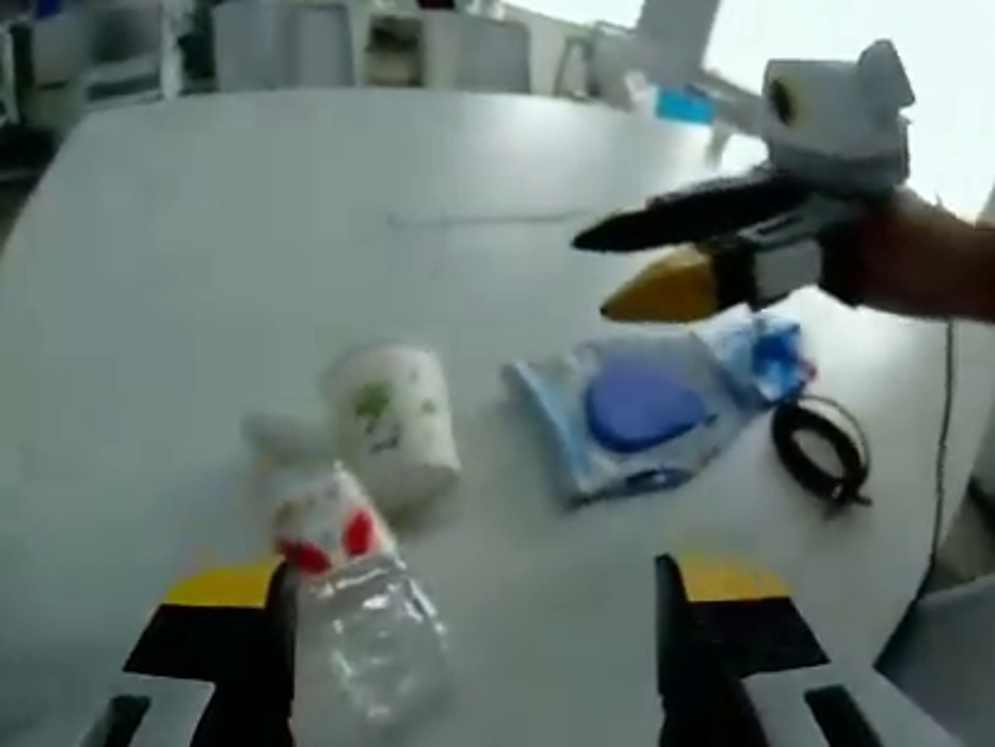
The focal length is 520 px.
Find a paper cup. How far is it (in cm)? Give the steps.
Pixel: (388, 395)
Edge pixels: (372, 346), (417, 505)
Apparent size = √((417 − 372)² + (505 − 346)²) = 165 px
Physical size ≈ 9.1 cm
Distance = focal length × physical size / apparent size = 520 × 9.1 / 165 = 28.7 cm
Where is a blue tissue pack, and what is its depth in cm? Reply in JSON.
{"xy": [636, 412], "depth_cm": 36.1}
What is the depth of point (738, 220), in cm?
23.6
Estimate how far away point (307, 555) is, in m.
0.200
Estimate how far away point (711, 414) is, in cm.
37.8
